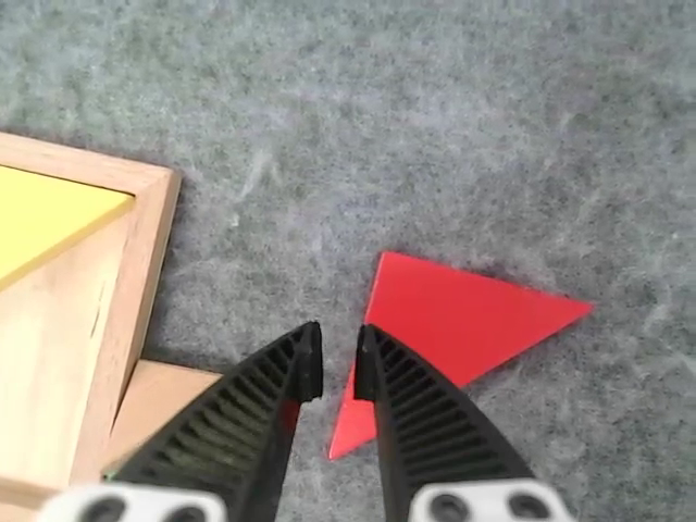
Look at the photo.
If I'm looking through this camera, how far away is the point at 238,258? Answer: Roughly 0.164 m.
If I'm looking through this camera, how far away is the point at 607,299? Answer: Roughly 0.160 m.
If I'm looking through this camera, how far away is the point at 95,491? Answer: Roughly 0.073 m.
